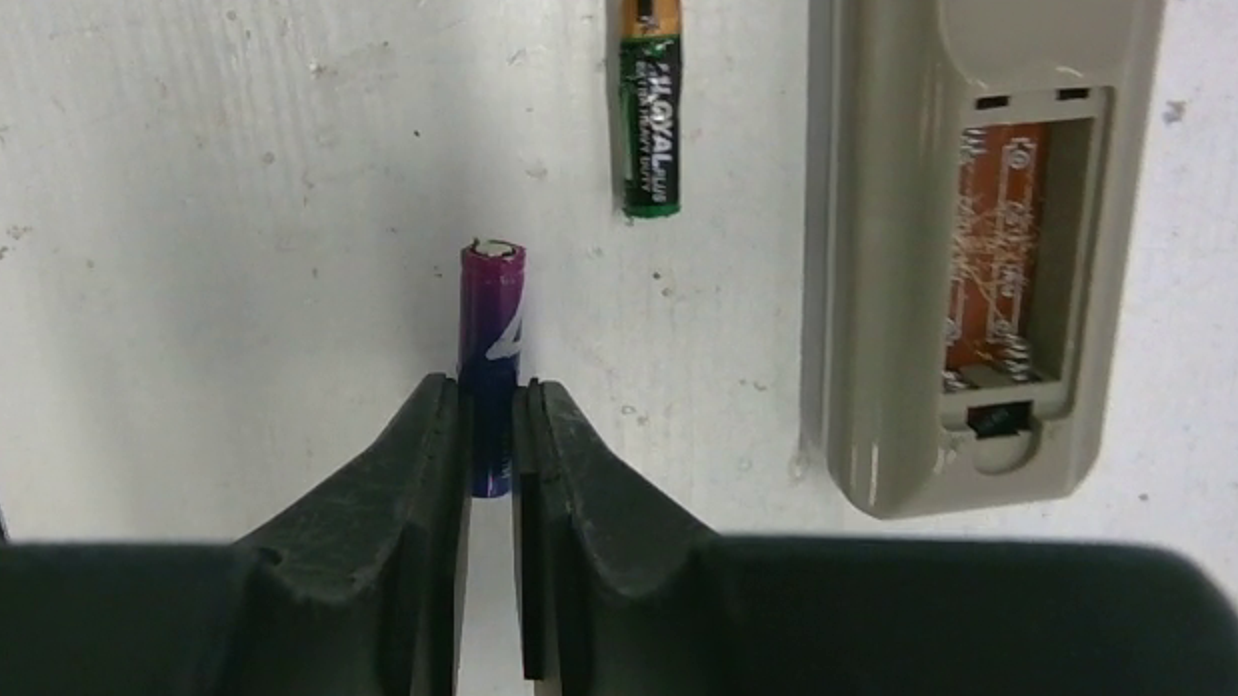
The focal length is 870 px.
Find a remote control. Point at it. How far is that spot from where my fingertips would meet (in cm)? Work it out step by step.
Where the fingertips would meet: at (489, 395), depth ≈ 14.9 cm
Remote control: at (947, 111), depth ≈ 12.9 cm
Forward = object depth − fingertip depth = 12.9 − 14.9 = -2.0 cm
Right of the fingertips ≈ 6.9 cm
Down from the fingertips ≈ -4.5 cm
Straight-line distance = √(forward² + right² + down²) = √((-2.0)² + 6.9² + (-4.5)²) = 8.5 cm
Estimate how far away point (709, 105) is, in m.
0.148
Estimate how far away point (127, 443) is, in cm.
16.2
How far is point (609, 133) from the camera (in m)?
0.148
